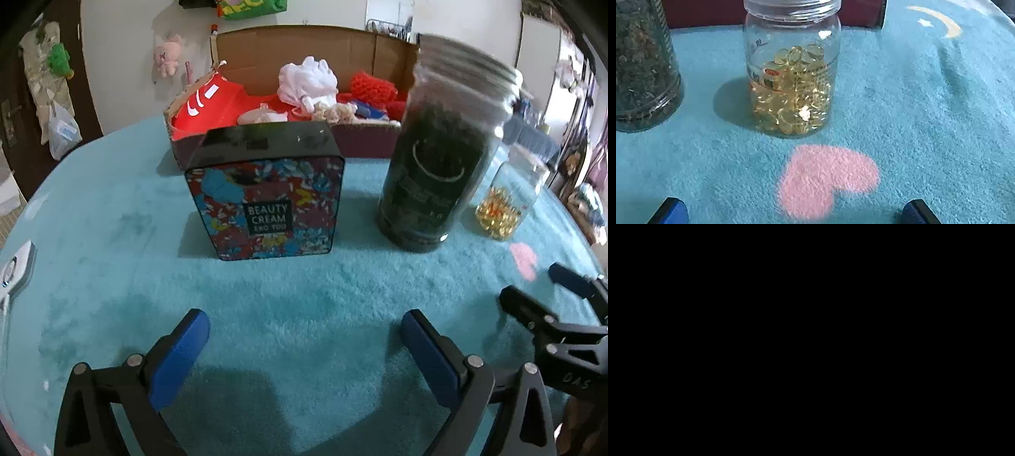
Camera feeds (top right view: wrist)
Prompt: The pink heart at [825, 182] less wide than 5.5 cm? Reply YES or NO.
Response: YES

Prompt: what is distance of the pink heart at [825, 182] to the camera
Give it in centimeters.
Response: about 12 cm

